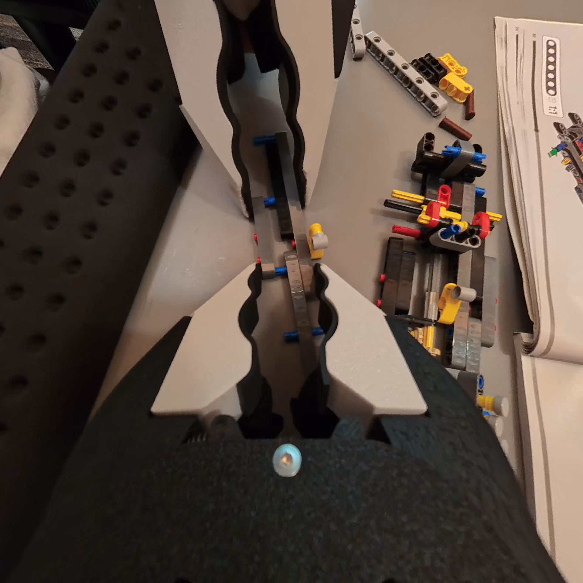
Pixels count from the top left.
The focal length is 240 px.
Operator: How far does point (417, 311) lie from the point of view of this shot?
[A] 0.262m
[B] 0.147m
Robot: B
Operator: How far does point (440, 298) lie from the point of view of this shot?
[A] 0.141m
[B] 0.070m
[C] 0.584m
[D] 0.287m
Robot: A
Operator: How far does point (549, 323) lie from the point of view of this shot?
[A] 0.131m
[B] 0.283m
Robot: A
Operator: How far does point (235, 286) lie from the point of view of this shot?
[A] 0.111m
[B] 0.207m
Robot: A
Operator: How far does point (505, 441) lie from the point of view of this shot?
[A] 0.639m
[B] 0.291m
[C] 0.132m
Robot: C
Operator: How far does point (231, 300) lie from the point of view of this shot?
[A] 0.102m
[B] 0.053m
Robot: A
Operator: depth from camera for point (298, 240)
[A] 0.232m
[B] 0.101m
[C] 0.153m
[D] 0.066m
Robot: C
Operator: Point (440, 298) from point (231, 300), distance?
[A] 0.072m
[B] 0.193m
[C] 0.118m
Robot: C
